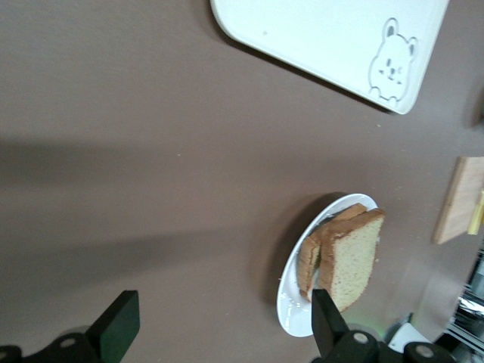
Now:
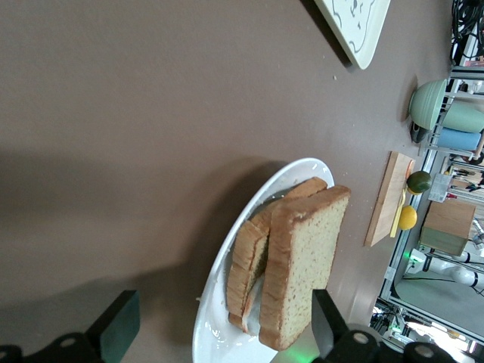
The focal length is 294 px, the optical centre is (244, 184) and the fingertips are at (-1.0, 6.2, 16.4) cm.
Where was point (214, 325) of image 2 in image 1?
[289, 295]
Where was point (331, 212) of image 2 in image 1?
[367, 229]
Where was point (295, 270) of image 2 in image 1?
[338, 266]
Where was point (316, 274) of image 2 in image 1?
[358, 268]
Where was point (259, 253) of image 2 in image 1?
[315, 255]
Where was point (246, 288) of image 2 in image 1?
[309, 275]
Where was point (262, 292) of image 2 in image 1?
[318, 277]
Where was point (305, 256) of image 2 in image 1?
[346, 258]
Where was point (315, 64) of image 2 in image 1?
[358, 124]
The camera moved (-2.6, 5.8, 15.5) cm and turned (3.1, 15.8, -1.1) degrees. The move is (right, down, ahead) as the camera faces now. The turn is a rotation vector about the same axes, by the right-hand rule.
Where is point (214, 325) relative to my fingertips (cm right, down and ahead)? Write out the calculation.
Same point in image 1: (289, 295)
Lens distortion: small
With the camera's turn undone = (289, 295) rotated by (-3.1, -15.8, 1.1) degrees = (205, 313)
Disparity in y = 313 − 325 = -12 px
Pixels from centre = 313 − 184 = 129 px
Depth = (focal length × move down − pixels from centre × move ahead) ÷ disparity = (294 × 5.8 − 129 × 15.5) ÷ (-12) = (1705.2 − 1999.5) ÷ (-12) = -294.3 ÷ (-12) = 24.5 cm
Right of the camera = (x − centre x) × depth ÷ focal length = (214 − 244) × 24.5 ÷ 294 = -2.5 cm
Down from the camera = (y − centre y) × depth ÷ focal length = (325 − 184) × 24.5 ÷ 294 = 11.8 cm
Offset = (right, down, depth) − fingertips = (-2.5, 11.8, 24.5) − (-1.0, 6.2, 16.4) = (-1.5, 5.6, 8.1) cm
Would closing now pinch that exact spot? no
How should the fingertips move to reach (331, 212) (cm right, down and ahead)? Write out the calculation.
Same point in image 1: (367, 229)
Lens distortion: small
With the camera's turn undone = (367, 229) rotated by (-3.1, -15.8, 1.1) degrees = (279, 243)
Disparity in x = 279 − 331 = -52 px
Pixels from centre = 279 − 244 = 35 px
Depth = (focal length × move right − pixels from centre × move ahead) ÷ disparity = (294 × (-2.6) − 35 × 15.5) ÷ (-52) = (-764.4 − 542.5) ÷ (-52) = -1306.9 ÷ (-52) = 25.1 cm
Right of the camera = (x − centre x) × depth ÷ focal length = (331 − 244) × 25.1 ÷ 294 = 7.4 cm
Down from the camera = (y − centre y) × depth ÷ focal length = (212 − 184) × 25.1 ÷ 294 = 2.4 cm
Offset = (right, down, depth) − fingertips = (7.4, 2.4, 25.1) − (-1.0, 6.2, 16.4) = (8.4, -3.8, 8.7) cm
Would closing now pinch that exact spot? no
